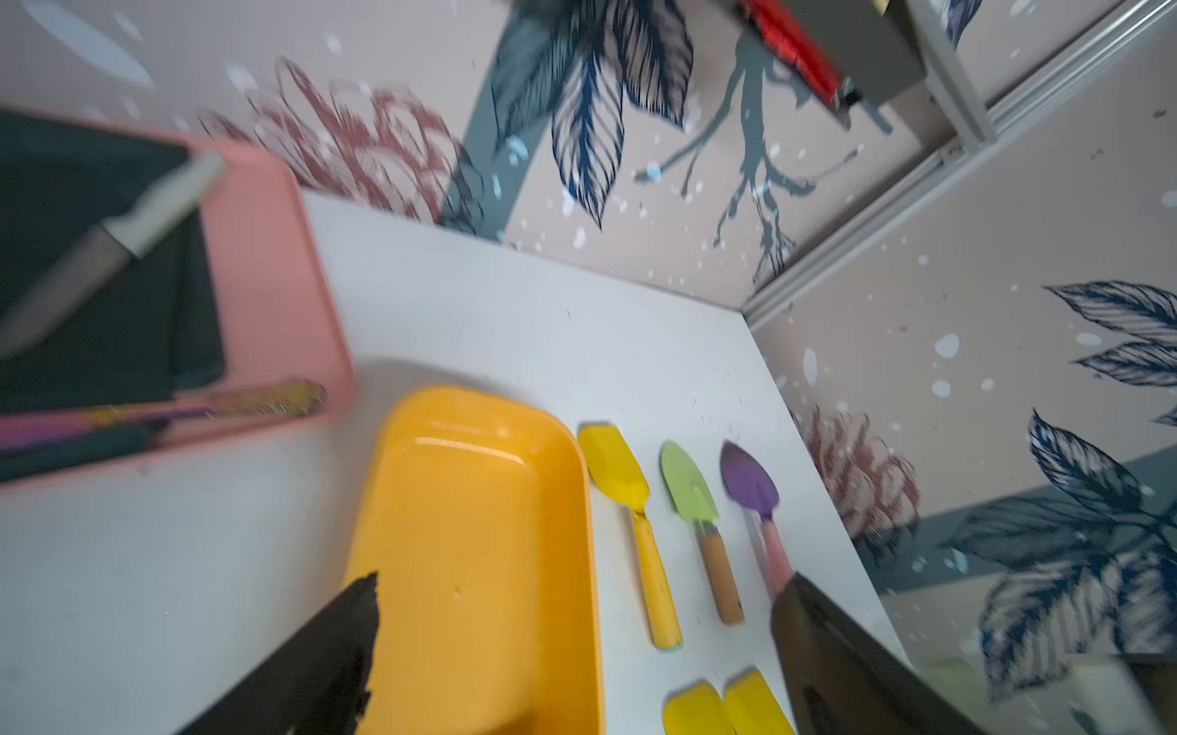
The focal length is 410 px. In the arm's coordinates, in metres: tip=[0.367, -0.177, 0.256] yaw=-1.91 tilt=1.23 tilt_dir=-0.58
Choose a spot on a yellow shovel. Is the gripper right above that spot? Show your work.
Yellow shovel: at (615, 470)
Where the gripper would land: (363, 672)
Offset right in the picture ≈ 0.181 m
Offset up in the picture ≈ 0.159 m
Picture right, in the arm's axes = (cos(yaw), sin(yaw)) = (cos(-1.91), sin(-1.91)) = (-0.333, -0.943)
Picture up, in the arm's axes = (-sin(yaw), cos(yaw)) = (0.943, -0.333)
Move = offset right * picture right + offset up * picture up = 0.181 * (-0.333, -0.943) + 0.159 * (0.943, -0.333) = (0.090, -0.224) m
New position = tip + move = (0.367, -0.177) + (0.090, -0.224) = (0.457, -0.401) m
Length of the move = sqrt(0.090^2 + (-0.224)^2) = 0.241 m
Lined up (within 0.02 m)? 0.241 >= 0.02, so no
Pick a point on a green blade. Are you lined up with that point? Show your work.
Green blade: at (680, 473)
Where the gripper would land: (363, 672)
Offset right in the picture ≈ 0.295 m
Offset up in the picture ≈ 0.192 m
Picture right, in the arm's axes = (cos(yaw), sin(yaw)) = (cos(-1.91), sin(-1.91)) = (-0.333, -0.943)
Picture up, in the arm's axes = (-sin(yaw), cos(yaw)) = (0.943, -0.333)
Move = offset right * picture right + offset up * picture up = 0.295 * (-0.333, -0.943) + 0.192 * (0.943, -0.333) = (0.083, -0.342) m
New position = tip + move = (0.367, -0.177) + (0.083, -0.342) = (0.450, -0.519) m
Length of the move = sqrt(0.083^2 + (-0.342)^2) = 0.352 m
Lined up (within 0.02 m)? 0.352 >= 0.02, so no
